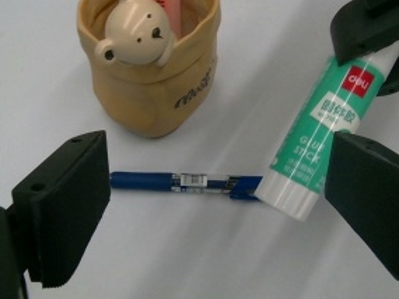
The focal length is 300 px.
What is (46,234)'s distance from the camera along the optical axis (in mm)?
68

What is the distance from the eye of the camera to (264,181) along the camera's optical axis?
0.134 meters

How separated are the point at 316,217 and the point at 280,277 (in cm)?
4.4

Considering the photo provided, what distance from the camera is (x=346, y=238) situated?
0.188m

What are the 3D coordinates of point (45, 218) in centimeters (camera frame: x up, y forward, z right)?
(-1.5, 6.7, -3.4)

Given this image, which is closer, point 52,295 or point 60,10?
point 52,295

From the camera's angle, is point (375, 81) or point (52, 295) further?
point (52, 295)

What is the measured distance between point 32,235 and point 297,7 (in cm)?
27.1

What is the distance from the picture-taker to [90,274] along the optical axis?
0.176 metres

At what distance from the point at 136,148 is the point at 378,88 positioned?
145mm

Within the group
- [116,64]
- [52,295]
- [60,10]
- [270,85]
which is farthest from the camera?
[60,10]

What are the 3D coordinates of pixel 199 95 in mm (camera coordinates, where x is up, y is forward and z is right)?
(35, 197, 0)

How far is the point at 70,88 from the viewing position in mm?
224

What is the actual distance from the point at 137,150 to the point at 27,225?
13.9 cm

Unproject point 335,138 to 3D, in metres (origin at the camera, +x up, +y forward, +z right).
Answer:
(0.003, 0.100, 0.045)

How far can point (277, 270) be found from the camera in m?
0.180

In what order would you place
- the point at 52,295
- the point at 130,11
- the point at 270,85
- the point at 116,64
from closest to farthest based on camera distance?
the point at 130,11, the point at 116,64, the point at 52,295, the point at 270,85

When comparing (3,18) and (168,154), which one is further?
(3,18)

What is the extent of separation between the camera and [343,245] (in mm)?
186

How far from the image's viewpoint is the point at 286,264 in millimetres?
181

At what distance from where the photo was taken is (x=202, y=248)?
18.4 centimetres

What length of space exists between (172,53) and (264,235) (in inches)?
4.71

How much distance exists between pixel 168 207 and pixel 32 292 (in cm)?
9.0
